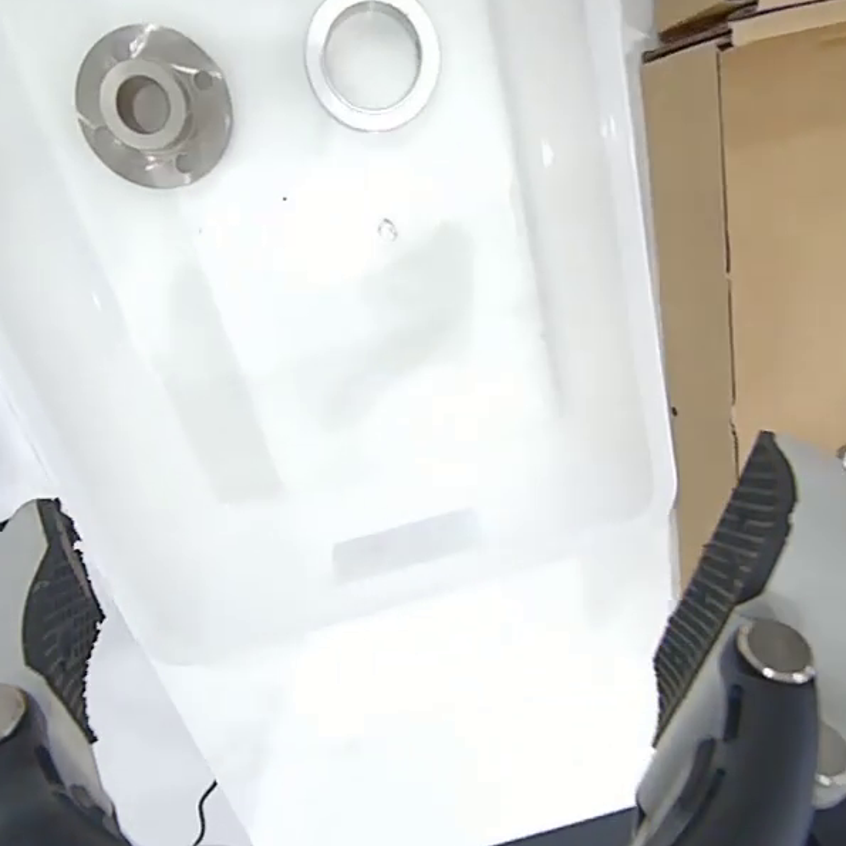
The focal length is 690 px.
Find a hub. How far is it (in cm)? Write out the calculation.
Position in the image: (157, 107)
Edges: (83, 132), (224, 79)
Span in the image = sqrt((224 - 83)**2 + (132 - 79)**2) = 151 px
True span ~ 5.6 cm
Distance = focal length * true span / span in the image = 690 * 5.6 / 151 = 25.6 cm
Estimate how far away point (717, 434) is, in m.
0.28
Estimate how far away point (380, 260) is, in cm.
28.9
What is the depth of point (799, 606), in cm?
8.6
